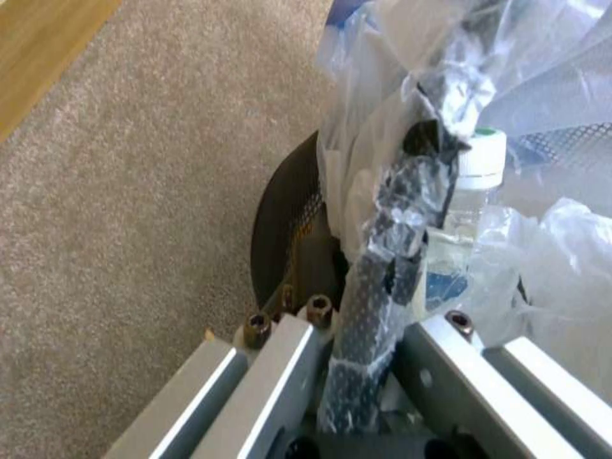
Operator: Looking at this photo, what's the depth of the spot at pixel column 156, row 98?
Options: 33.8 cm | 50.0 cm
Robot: 33.8 cm
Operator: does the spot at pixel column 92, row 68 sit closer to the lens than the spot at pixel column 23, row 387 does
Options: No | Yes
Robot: No
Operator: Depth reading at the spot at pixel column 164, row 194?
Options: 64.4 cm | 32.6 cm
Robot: 32.6 cm
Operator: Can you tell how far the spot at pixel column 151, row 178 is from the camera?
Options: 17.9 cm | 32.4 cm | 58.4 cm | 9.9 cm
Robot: 32.4 cm
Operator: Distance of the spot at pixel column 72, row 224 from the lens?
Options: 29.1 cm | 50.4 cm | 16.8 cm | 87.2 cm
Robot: 29.1 cm
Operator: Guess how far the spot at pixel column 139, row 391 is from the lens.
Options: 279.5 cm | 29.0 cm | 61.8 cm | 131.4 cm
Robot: 29.0 cm
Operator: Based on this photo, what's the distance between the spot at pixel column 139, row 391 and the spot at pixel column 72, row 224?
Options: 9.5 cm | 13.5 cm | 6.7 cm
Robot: 13.5 cm
